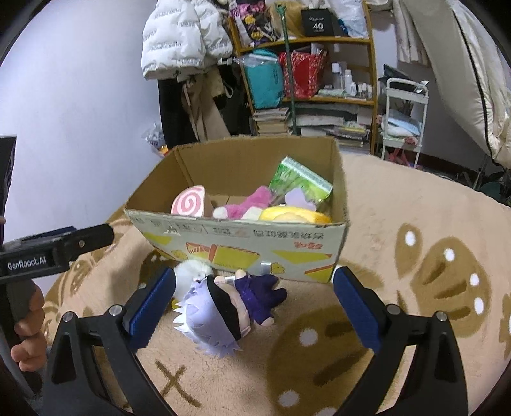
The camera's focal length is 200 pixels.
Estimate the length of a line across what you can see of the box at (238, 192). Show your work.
Real size ~ 17.6 cm
Edge pixels: (231, 271), (243, 137)
Size in pixels = sqrt((243 - 231)**2 + (271 - 137)**2) = 135 px
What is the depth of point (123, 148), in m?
0.954
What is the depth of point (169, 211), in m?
0.292
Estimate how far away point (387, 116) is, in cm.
60.9
